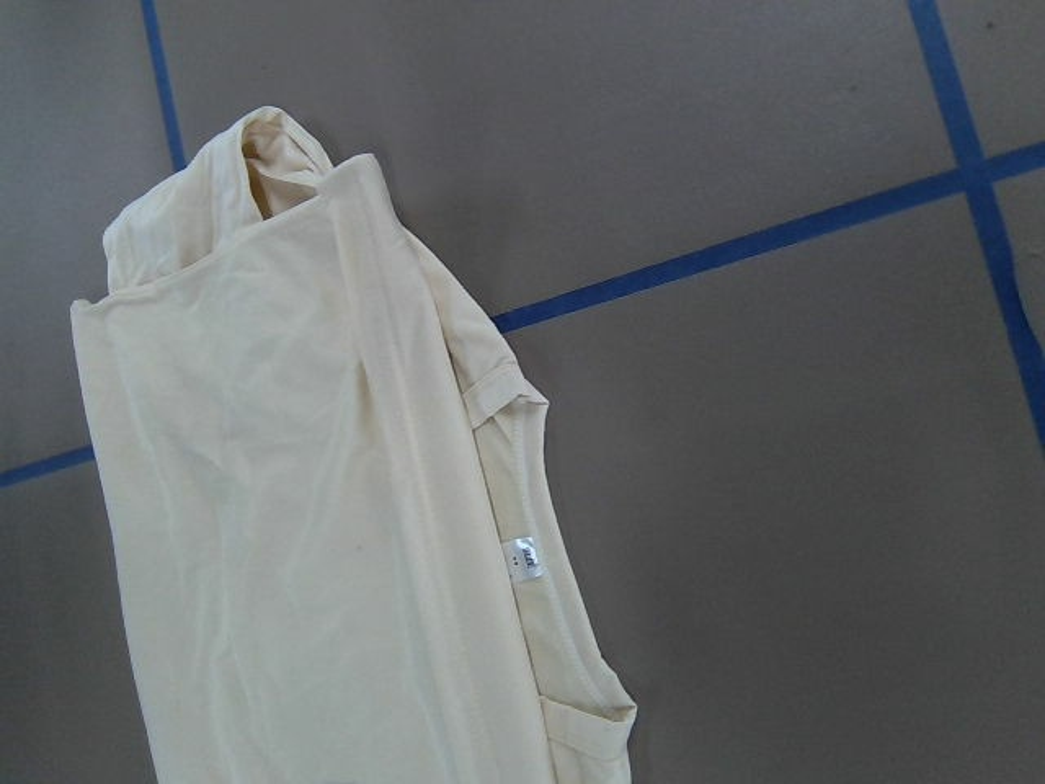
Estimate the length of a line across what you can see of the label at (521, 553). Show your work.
Actual size ≈ 2.0 cm
Edges: (518, 539), (528, 579)
Apparent size = √((528 - 518)² + (579 - 539)²) = 41 px
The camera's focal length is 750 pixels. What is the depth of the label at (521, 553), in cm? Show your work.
Depth = focal length · actual size / apparent size = 750 · 2.0 / 41 = 36.6 cm
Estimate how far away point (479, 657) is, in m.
0.37
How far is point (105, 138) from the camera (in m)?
0.48
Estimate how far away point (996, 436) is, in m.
0.30
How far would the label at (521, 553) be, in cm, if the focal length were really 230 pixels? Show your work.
Depth = focal length · actual size / apparent size = 230 · 2.0 / 41 = 11.2 cm
